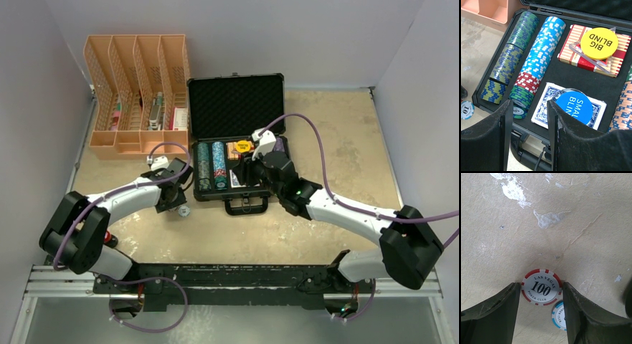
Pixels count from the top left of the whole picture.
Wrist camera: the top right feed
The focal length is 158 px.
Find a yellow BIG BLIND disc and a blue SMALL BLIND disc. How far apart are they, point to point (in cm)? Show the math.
Yellow BIG BLIND disc: pixel (597, 43), depth: about 22.1 cm
Blue SMALL BLIND disc: pixel (574, 106), depth: about 20.9 cm
Difference across the image: about 9.5 cm
Depth difference = 22.1 - 20.9 = 1.2 cm
Straight-line distance = sqrt(difference across the image^2 + depth difference^2) = sqrt(9.5^2 + 1.2^2) = 9.6 cm
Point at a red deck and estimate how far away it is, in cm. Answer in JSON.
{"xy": [566, 51], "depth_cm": 24.8}
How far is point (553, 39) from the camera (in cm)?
25.7
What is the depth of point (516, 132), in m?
0.25
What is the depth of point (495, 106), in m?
0.27
